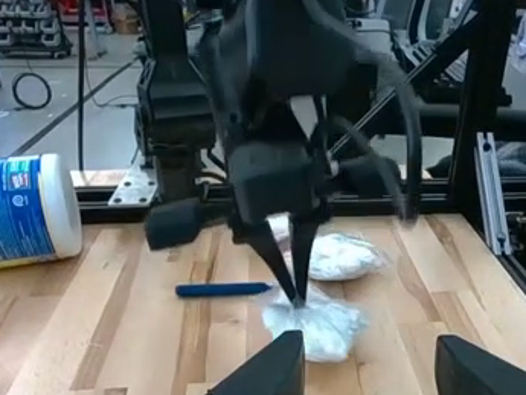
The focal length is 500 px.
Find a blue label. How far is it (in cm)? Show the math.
Position in the image: (8, 179)
Endpoints: (5, 160), (21, 256)
Apparent size = sqrt((21 - 5)^2 + (256 - 160)^2) = 97 px
Real size: about 9.3 cm
Depth = focal length * real size / apparent size = 500 * 9.3 / 97 = 47.9 cm
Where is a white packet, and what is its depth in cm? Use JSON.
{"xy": [330, 321], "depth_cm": 40.1}
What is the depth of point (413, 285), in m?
0.50
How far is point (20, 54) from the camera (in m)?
4.75
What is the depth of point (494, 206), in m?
0.57
